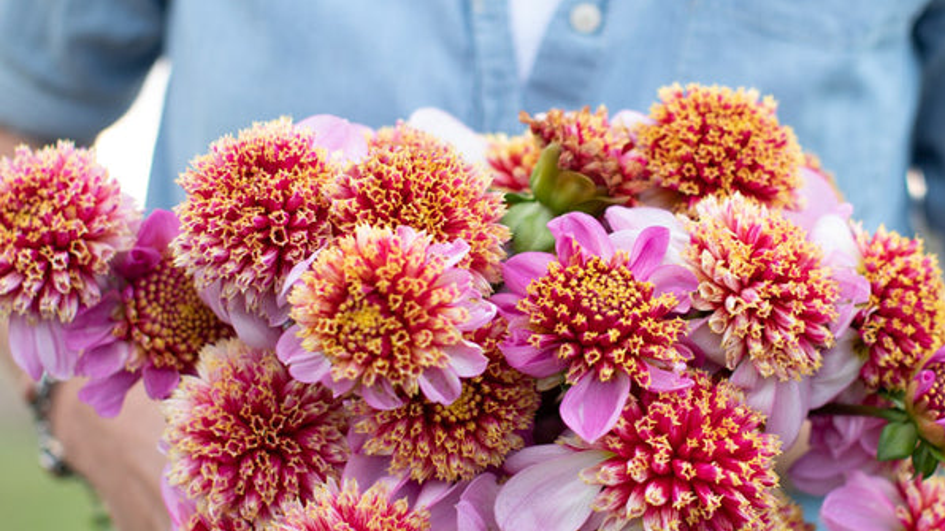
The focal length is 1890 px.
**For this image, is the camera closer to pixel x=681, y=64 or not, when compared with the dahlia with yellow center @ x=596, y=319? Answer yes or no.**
No.

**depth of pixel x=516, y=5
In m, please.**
Approximately 1.019m.

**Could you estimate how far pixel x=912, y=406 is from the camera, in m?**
About 0.758m from the camera.

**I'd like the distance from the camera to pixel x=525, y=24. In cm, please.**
101.7cm from the camera.

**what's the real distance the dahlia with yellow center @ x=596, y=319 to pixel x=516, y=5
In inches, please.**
Best guess: 13.9in.

